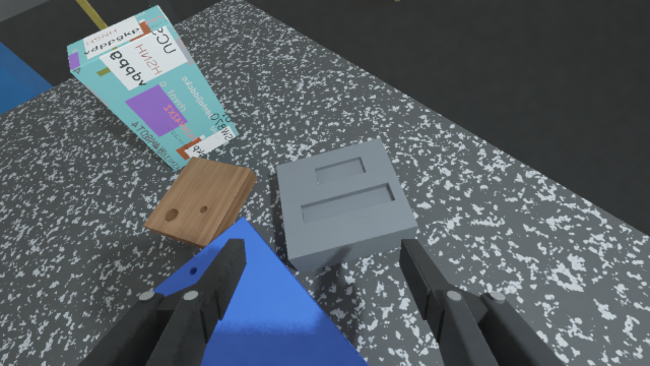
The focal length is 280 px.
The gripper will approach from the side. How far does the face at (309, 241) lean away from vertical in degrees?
90

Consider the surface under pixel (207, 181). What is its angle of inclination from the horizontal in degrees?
0

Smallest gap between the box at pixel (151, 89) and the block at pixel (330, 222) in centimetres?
11.1

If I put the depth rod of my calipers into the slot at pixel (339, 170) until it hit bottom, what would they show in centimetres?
0.4

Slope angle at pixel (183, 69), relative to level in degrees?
90

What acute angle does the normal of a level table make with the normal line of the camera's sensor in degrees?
34

